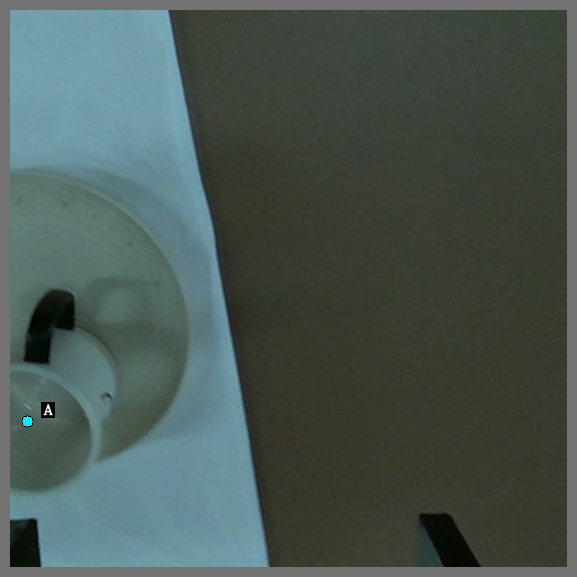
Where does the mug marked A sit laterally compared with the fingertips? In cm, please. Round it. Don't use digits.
Left seventeen centimetres.

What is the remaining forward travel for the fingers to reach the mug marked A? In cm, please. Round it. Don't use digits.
Thirty-one centimetres.

